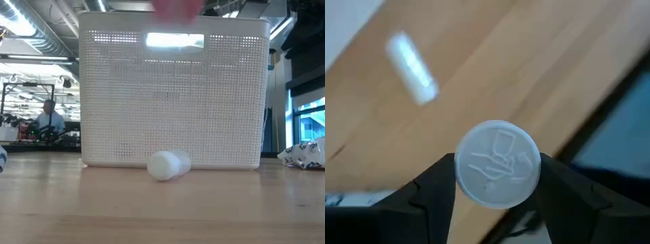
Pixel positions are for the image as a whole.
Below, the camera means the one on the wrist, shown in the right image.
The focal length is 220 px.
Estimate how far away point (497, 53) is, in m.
0.298
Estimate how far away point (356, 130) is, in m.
0.269
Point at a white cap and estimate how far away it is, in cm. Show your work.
Pixel: (497, 172)
Endpoints: (459, 142), (535, 187)
Size in pixels = √((535 − 459)² + (187 − 142)²) = 88 px
True size ≈ 3.9 cm
Depth = focal length × true size / size in pixels = 220 × 3.9 / 88 = 9.8 cm
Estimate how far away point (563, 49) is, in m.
0.316
